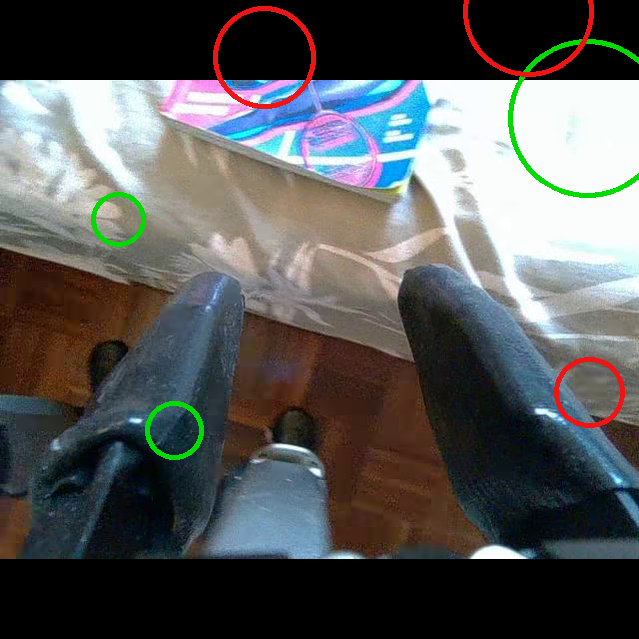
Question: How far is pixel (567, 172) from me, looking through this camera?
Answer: 9.8 inches

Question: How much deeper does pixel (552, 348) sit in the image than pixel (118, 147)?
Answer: 1.6 inches

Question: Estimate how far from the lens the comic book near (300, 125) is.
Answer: 9.4 inches

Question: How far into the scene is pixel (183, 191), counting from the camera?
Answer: 10.4 inches

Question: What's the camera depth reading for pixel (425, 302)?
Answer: 3.5 inches

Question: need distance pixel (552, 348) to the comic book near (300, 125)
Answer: 9.3 inches

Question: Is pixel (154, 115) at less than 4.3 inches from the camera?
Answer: no

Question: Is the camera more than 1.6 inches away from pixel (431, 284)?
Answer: yes

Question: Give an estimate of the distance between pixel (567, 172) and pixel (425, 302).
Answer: 8.9 inches

